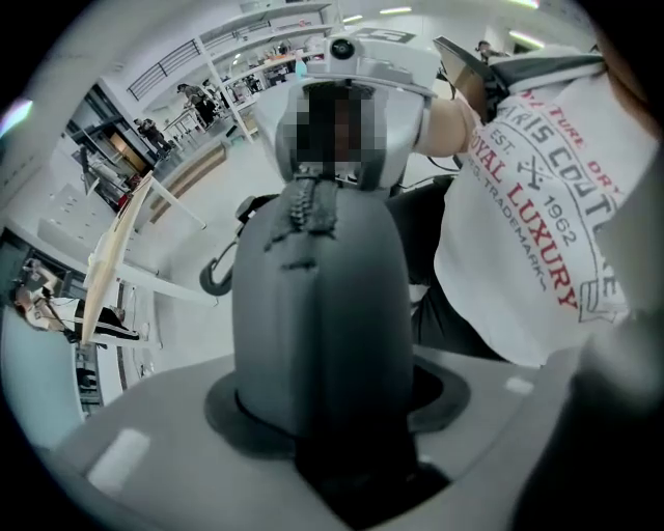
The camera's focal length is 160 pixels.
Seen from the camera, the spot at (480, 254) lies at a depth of 7.2 inches.
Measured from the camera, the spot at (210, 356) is 30.7 inches away.
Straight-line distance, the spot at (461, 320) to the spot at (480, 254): 5.9 inches.
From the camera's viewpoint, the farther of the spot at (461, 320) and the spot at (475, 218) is the spot at (461, 320).
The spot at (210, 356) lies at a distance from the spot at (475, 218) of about 54.0 inches.
